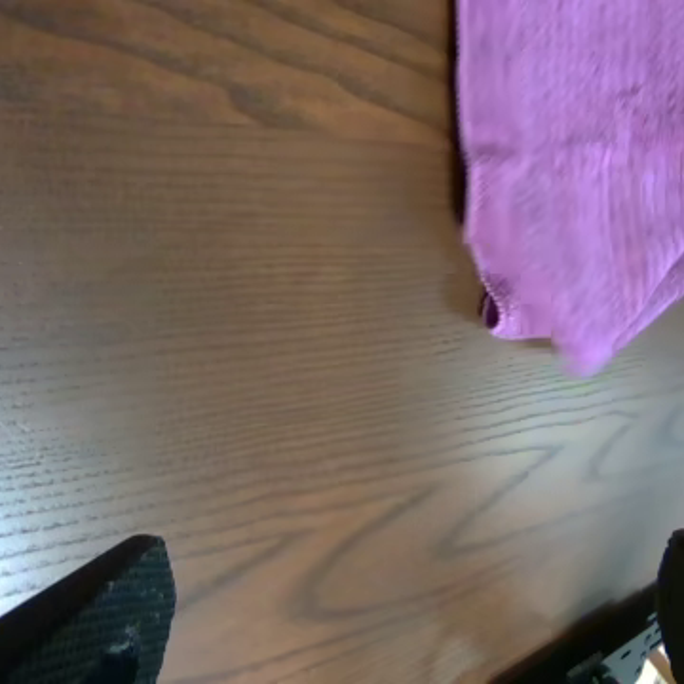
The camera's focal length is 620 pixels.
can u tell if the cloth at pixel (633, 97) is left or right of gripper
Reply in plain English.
In this image, the cloth at pixel (633, 97) sits on the gripper's right.
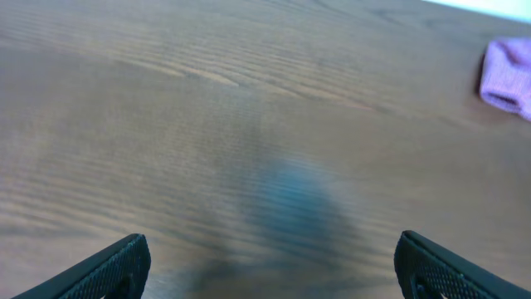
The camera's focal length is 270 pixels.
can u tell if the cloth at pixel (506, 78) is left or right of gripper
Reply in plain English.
In this image, the cloth at pixel (506, 78) sits on the gripper's right.
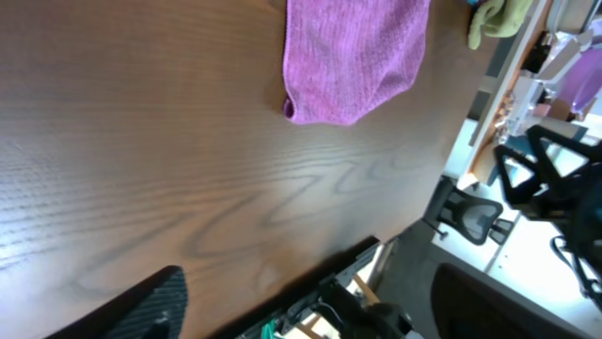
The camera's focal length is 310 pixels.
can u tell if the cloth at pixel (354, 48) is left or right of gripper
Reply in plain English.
In this image, the cloth at pixel (354, 48) sits on the gripper's right.
